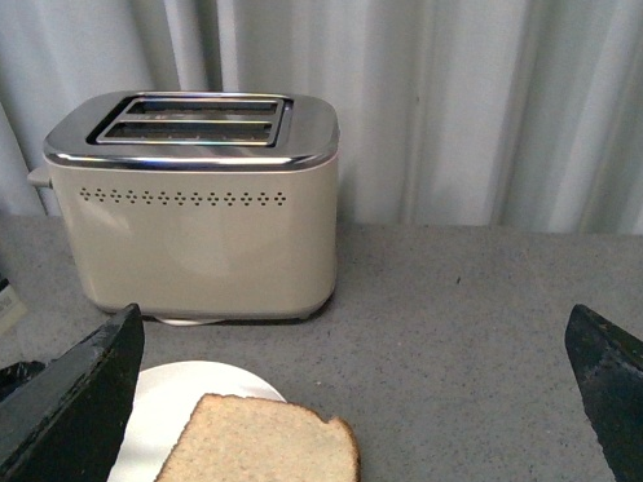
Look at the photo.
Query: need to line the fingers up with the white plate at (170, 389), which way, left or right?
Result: left
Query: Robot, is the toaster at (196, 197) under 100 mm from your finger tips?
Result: no
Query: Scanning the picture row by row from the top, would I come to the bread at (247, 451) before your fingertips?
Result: no
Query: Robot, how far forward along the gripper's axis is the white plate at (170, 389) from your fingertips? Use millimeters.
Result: roughly 215 mm
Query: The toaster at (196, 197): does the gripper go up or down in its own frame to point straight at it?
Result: down
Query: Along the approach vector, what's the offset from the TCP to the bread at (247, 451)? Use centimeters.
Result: roughly 14.7 cm
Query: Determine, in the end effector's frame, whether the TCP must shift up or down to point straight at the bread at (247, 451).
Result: down
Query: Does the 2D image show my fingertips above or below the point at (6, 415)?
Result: above
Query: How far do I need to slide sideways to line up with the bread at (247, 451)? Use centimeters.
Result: left by 4.7 cm
